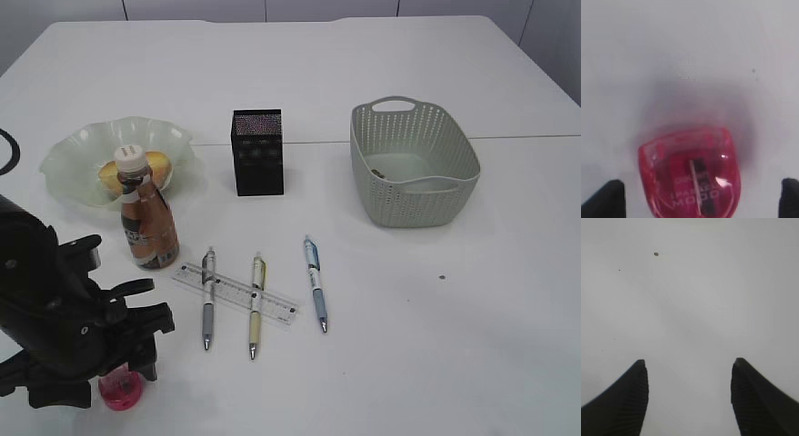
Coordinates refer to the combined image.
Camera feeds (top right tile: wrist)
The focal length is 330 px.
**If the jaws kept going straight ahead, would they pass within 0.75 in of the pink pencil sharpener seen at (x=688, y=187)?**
Yes.

